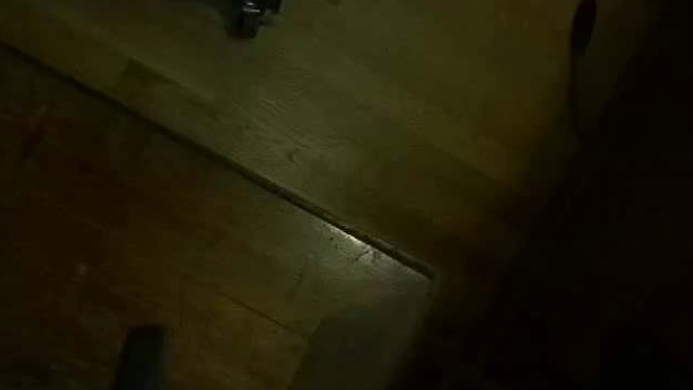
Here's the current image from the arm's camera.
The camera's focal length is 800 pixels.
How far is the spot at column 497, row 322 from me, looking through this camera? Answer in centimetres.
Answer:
139.3 cm
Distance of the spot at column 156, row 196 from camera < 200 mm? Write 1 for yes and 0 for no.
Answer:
0
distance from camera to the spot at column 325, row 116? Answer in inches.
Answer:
52.0 in
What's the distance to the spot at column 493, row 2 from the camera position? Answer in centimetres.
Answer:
140.3 cm
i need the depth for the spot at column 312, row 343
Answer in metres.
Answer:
0.514 m
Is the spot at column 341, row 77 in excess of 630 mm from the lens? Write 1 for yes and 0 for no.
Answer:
1
